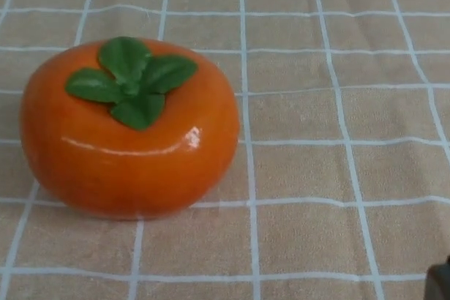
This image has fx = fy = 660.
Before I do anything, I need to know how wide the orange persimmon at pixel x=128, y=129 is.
For the orange persimmon at pixel x=128, y=129, the width is 8.7 centimetres.
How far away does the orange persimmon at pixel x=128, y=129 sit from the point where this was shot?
From the viewpoint of this photo, the orange persimmon at pixel x=128, y=129 is 25.0 centimetres away.
